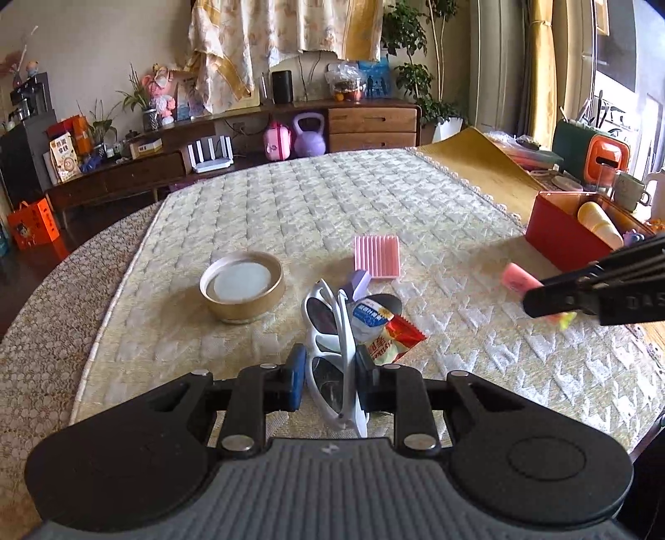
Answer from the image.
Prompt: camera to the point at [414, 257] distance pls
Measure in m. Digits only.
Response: 0.321

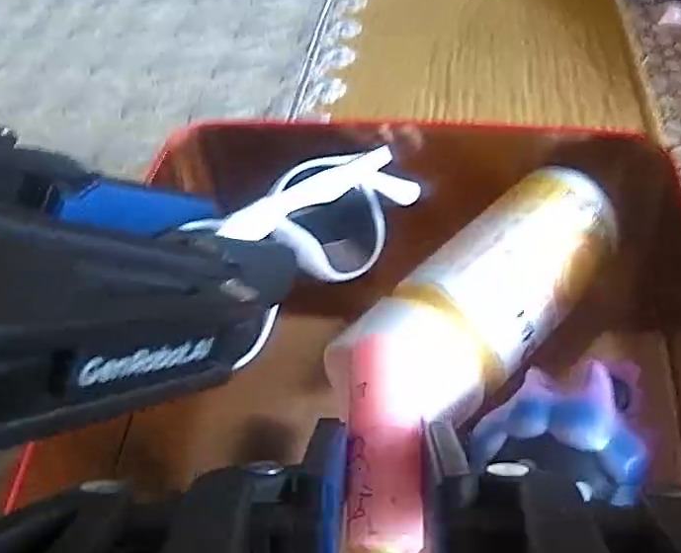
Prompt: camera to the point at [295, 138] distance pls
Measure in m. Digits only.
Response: 0.261

